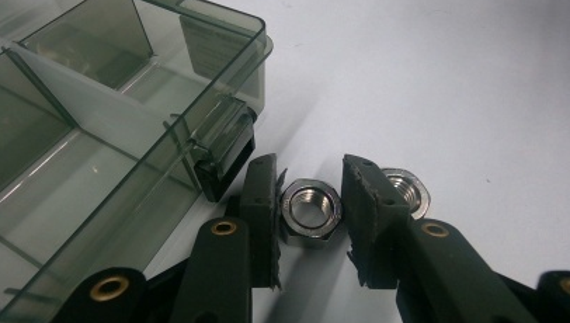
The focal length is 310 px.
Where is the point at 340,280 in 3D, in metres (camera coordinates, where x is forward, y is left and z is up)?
(0.101, -0.018, -0.040)

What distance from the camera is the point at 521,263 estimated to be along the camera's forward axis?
108 mm

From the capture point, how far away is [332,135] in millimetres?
133

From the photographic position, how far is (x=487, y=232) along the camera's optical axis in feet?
0.37

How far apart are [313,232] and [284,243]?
0.082 ft

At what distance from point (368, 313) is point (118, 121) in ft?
0.33

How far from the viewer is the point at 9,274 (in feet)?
0.32

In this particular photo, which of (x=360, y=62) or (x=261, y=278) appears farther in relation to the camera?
(x=360, y=62)

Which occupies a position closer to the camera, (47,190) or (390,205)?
(390,205)

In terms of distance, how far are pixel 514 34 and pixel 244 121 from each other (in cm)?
18.1

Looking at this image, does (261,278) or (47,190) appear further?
(47,190)

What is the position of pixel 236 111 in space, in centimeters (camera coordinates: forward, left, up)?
(9.2, 1.5, 1.5)

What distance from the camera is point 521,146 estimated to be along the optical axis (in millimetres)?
135

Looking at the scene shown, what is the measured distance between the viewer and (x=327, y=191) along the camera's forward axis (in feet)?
0.30

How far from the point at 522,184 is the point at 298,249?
0.10 metres

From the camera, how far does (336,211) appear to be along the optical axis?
0.09m

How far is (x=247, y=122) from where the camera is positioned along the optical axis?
0.10 meters

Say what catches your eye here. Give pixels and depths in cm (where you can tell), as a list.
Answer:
- clear smoky compartment box (128, 99)
- steel hex nut (309, 209): 10.0 cm
